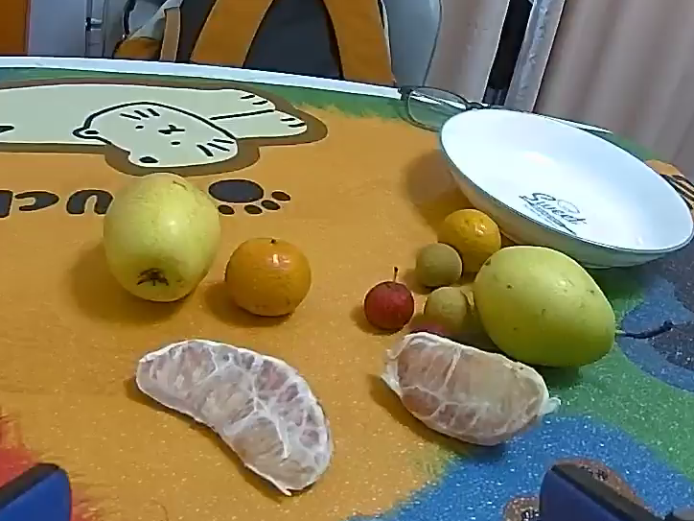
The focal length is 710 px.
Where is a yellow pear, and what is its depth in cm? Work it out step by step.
Location: (162, 234)
Opposite edges: (128, 291), (191, 184)
Apparent size = √((191 - 128)² + (291 - 184)²) = 124 px
Actual size ≈ 6.2 cm
Distance = focal length · actual size / apparent size = 710 · 6.2 / 124 = 35.5 cm
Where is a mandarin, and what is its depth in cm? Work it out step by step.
Location: (269, 277)
Opposite edges: (226, 271), (311, 285)
Apparent size = √((311 - 226)² + (285 - 271)²) = 86 px
Actual size ≈ 4.4 cm
Distance = focal length · actual size / apparent size = 710 · 4.4 / 86 = 36.3 cm
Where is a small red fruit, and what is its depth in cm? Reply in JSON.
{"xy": [389, 304], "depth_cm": 37.5}
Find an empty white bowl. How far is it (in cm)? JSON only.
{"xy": [565, 184], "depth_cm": 55.5}
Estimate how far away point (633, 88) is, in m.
1.844
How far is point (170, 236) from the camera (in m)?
0.337
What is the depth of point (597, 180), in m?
0.556
